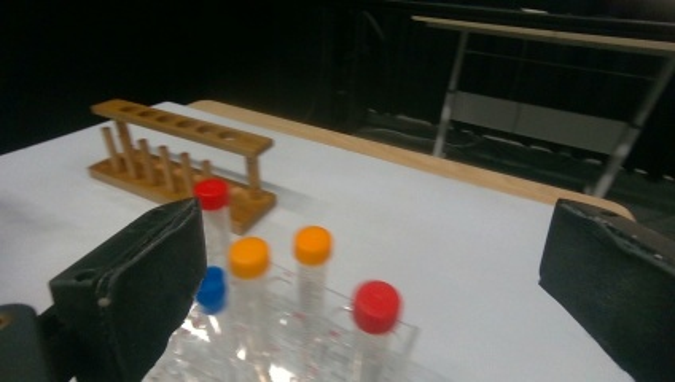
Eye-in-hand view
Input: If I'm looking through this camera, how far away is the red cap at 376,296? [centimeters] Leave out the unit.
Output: 14.6
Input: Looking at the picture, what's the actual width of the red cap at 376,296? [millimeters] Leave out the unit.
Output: 19
